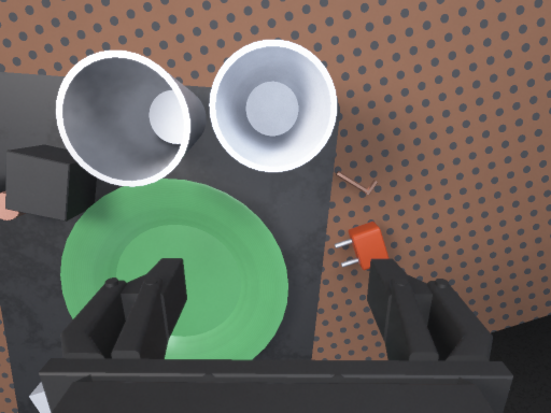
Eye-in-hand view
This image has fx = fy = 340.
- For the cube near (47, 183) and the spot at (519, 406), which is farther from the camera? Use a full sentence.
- Ranking the cube near (47, 183) and the spot at (519, 406) by depth, the farther comes out as the spot at (519, 406).
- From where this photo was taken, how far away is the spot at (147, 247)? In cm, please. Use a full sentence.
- The spot at (147, 247) appears at a camera distance of 29.9 centimetres.
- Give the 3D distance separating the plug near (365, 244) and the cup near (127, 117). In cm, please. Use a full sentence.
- The estimated distance from the cup near (127, 117) to the plug near (365, 244) is 20.5 centimetres.
